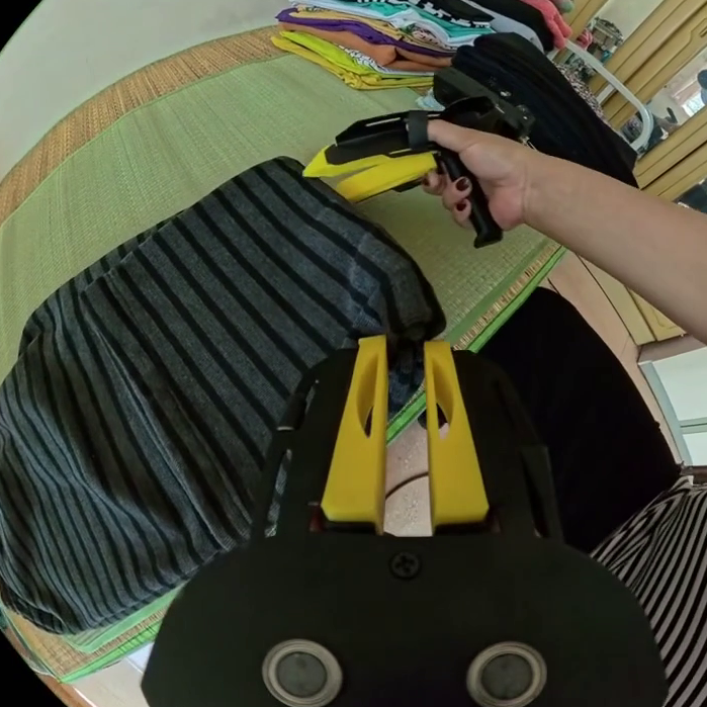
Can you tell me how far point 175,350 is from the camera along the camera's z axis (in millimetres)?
307

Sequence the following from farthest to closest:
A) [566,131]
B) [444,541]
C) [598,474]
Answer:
[566,131]
[598,474]
[444,541]

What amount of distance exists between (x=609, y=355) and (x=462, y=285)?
0.263 m

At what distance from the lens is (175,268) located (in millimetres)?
317

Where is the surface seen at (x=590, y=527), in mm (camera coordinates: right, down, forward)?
(285, 225, 232)

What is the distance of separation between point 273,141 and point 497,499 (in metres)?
0.614

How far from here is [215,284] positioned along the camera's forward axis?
32.9 cm

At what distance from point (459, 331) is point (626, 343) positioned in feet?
6.005

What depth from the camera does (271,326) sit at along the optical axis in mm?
328

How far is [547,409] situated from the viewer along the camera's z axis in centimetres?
32.7

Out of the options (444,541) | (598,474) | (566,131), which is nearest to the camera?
(444,541)

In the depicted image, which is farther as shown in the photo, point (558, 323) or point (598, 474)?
point (558, 323)

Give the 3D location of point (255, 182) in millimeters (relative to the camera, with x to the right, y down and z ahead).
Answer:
(-141, -228, 339)

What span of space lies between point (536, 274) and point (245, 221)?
481 millimetres

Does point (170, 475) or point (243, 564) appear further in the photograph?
point (170, 475)

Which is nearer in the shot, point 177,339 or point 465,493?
point 465,493

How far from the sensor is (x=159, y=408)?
0.279 m

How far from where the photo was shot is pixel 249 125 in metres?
0.451

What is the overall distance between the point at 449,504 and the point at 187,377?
0.323 meters

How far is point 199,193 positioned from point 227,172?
6.1cm

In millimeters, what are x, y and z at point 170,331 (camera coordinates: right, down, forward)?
(-224, -26, 310)

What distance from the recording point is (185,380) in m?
0.300

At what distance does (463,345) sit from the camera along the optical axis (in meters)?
0.388
